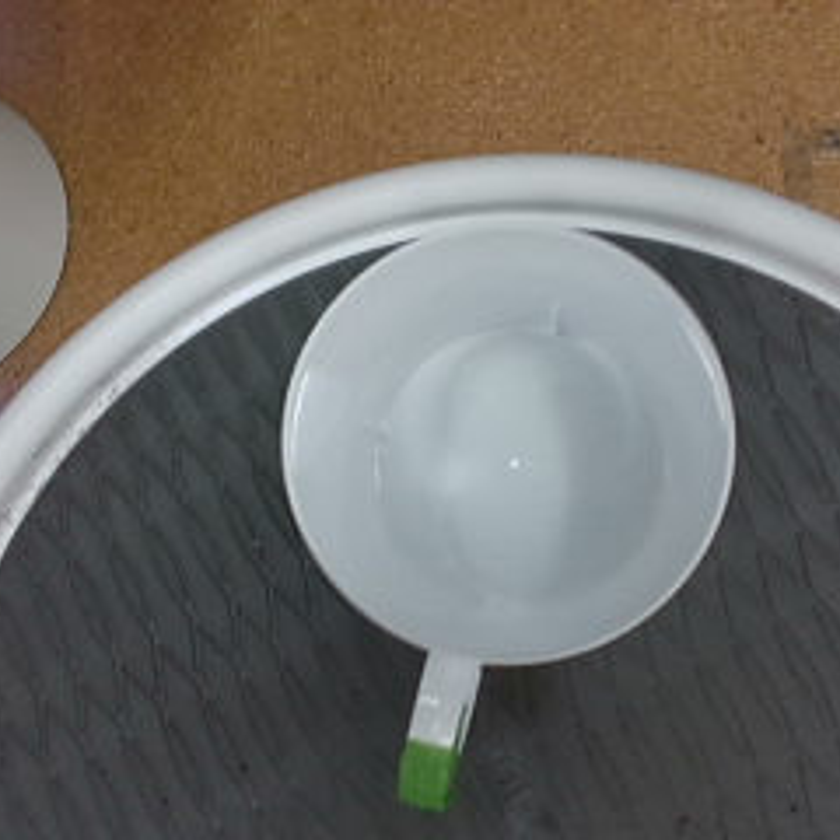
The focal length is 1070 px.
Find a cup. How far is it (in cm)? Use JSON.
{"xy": [509, 432], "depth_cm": 24.5}
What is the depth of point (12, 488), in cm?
25.7
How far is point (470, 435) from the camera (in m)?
0.25
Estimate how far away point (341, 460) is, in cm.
20.8
